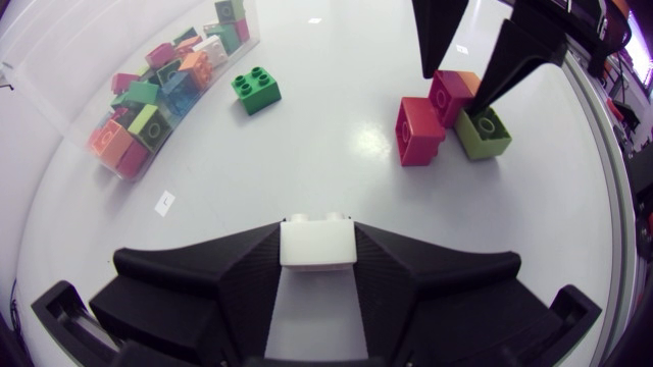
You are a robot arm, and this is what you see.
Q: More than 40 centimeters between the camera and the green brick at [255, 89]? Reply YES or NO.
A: NO.
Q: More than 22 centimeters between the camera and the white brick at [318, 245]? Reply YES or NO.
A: NO.
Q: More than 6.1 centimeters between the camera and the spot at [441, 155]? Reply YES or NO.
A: YES.
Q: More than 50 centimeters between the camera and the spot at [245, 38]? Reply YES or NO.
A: NO.
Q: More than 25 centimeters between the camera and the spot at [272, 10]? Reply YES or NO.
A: YES.
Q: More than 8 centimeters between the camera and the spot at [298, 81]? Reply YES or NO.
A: YES.
